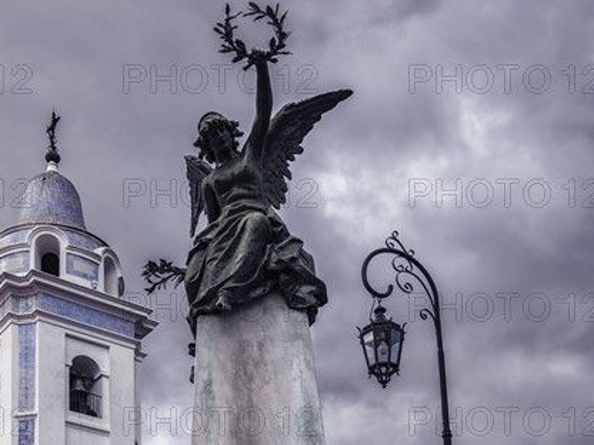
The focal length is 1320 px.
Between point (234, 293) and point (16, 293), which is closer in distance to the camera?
point (234, 293)

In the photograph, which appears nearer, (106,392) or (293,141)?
(293,141)

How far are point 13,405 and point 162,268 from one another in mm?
22740

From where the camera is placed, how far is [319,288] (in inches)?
306

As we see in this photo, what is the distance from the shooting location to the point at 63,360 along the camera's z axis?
3083 centimetres

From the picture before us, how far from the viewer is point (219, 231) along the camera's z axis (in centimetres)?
781

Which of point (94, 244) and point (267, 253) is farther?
point (94, 244)

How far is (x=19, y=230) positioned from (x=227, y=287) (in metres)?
25.8

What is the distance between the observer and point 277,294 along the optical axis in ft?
25.3

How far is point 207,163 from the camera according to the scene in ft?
27.7

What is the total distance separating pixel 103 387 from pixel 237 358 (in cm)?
2465

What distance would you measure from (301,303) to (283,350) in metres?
0.31

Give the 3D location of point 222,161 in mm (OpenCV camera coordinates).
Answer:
(-463, -375, 8158)

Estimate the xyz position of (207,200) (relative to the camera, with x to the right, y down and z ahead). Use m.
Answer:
(-0.55, -0.14, 8.16)

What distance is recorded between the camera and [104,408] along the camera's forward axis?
31.5m

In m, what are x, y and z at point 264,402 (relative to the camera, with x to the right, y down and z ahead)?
(-0.18, 1.02, 7.43)

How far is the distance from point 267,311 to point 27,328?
23.8 metres

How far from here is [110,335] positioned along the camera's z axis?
105 ft

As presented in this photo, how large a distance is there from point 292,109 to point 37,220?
998 inches

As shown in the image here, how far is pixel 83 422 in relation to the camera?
100 ft

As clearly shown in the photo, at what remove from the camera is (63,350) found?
30.9 metres
